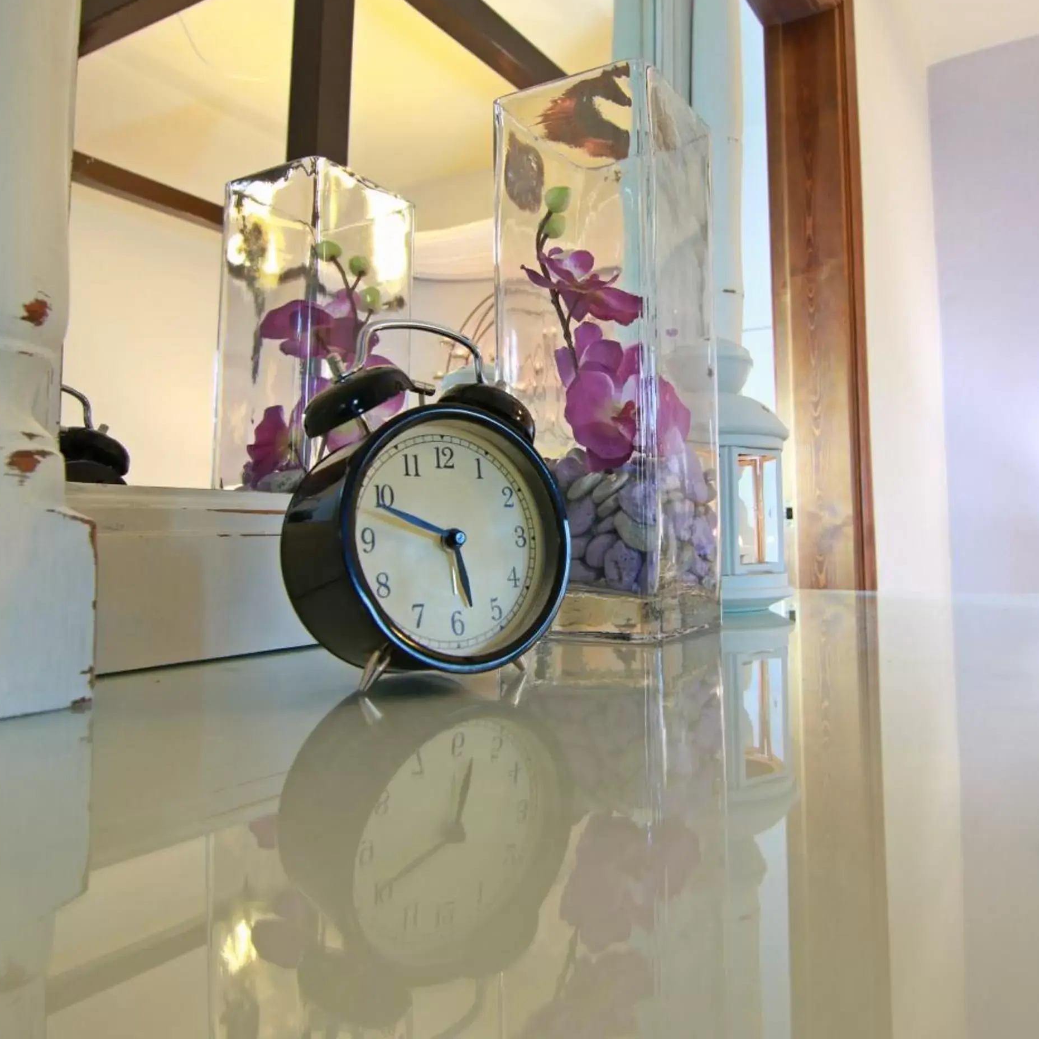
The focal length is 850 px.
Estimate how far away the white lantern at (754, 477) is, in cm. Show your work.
Edge pixels: (739, 344), (744, 615)
True span ≈ 25.6 cm
Apparent span = √((744 - 739)² + (615 - 344)²) = 271 px
Depth = focal length × true span / apparent span = 850 × 25.6 / 271 = 80.3 cm
